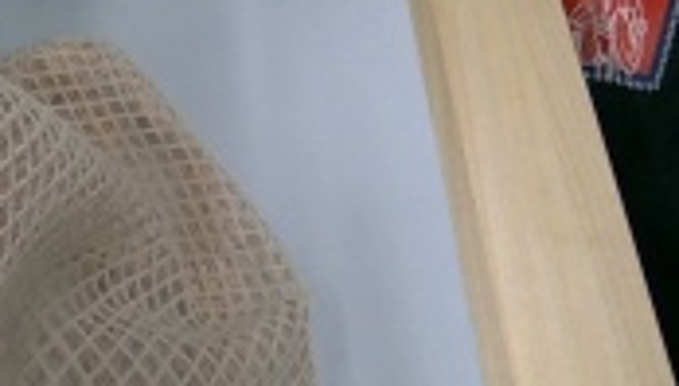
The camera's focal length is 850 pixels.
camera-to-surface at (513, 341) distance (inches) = 10.2
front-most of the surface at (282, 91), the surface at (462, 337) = surface at (462, 337)
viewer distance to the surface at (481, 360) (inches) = 9.5
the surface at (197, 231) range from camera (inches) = 9.8
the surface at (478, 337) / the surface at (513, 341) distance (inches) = 0.9
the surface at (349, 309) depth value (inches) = 9.7
